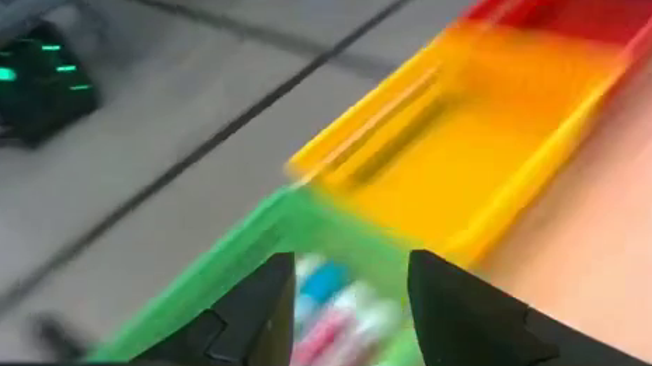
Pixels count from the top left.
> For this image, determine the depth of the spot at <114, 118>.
2.33 metres
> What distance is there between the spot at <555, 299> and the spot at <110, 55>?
3.23 metres
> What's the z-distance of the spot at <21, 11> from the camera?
2.18 metres
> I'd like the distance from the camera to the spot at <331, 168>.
0.28 metres
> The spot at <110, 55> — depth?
2.93 metres
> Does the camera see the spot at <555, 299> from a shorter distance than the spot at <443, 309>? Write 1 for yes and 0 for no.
0
